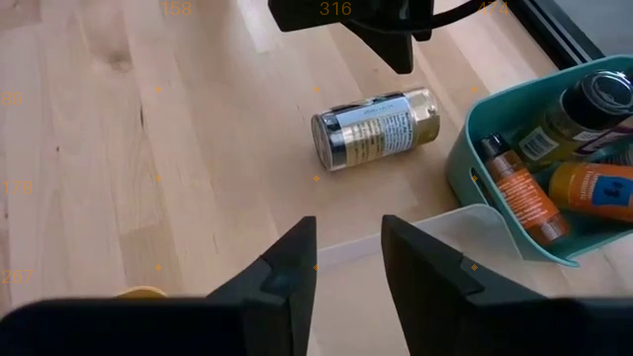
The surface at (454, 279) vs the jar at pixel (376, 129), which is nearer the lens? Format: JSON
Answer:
{"result": "surface at (454, 279)"}
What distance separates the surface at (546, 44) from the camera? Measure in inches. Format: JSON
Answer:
{"result_in": 15.7}
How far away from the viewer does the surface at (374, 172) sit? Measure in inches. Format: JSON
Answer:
{"result_in": 13.2}
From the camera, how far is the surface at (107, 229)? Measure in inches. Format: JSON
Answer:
{"result_in": 12.0}
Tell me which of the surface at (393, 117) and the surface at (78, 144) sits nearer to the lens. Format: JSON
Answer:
{"result": "surface at (393, 117)"}
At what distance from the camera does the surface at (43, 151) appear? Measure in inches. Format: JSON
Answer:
{"result_in": 13.1}
